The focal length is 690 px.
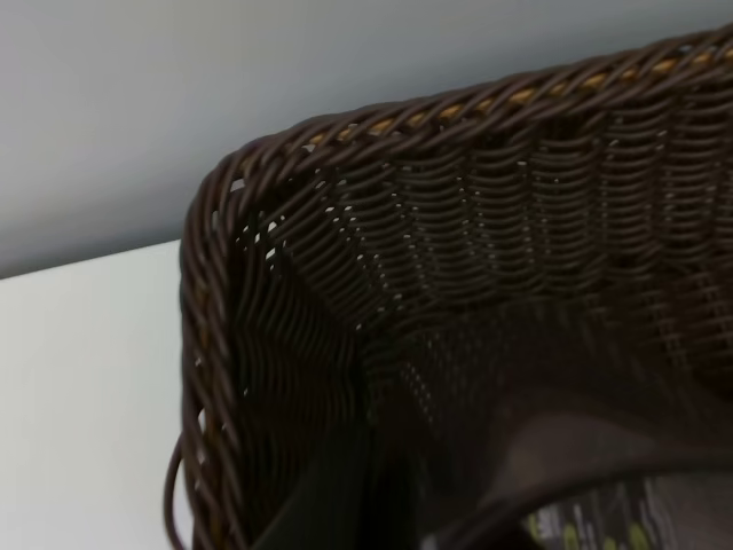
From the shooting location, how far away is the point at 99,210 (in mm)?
346

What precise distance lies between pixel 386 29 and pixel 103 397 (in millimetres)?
199

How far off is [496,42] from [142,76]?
0.15 meters

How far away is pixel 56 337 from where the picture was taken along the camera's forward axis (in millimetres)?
314

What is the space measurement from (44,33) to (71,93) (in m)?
0.03

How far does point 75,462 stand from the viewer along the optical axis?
0.969 feet

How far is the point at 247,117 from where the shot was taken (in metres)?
0.32

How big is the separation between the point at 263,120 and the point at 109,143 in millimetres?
72

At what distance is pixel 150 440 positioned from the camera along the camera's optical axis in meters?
0.29

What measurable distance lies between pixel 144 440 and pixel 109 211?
0.12m

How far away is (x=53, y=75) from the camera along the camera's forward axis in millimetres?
290

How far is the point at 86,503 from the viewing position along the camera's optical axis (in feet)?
0.95

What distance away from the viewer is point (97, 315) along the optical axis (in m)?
0.32

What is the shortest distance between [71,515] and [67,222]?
0.461 feet

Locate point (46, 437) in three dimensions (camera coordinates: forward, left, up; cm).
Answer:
(30.0, 13.7, -7.0)

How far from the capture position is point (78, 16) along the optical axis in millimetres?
267

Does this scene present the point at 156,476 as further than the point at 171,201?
No

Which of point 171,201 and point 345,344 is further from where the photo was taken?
point 171,201

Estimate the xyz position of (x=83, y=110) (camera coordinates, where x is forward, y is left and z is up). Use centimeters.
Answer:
(30.9, 12.5, 7.1)

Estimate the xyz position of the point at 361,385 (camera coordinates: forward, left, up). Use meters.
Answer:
(0.289, 0.002, -0.047)
